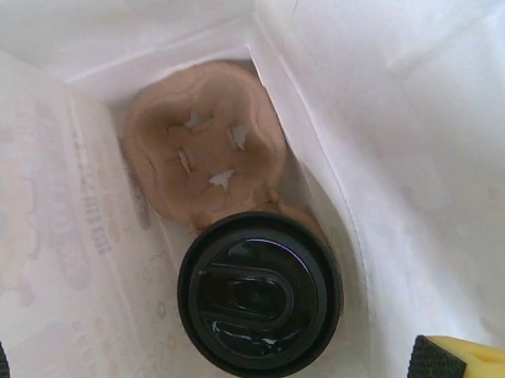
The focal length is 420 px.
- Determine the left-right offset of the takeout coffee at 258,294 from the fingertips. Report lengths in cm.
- right by 2.6cm
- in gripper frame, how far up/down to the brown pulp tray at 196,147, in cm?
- down by 2.8cm
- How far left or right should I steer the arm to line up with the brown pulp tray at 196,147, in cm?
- left by 0.7cm
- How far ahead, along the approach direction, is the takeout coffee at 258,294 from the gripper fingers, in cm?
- ~10.4cm
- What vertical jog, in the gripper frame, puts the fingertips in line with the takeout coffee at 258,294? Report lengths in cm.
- down by 6.5cm
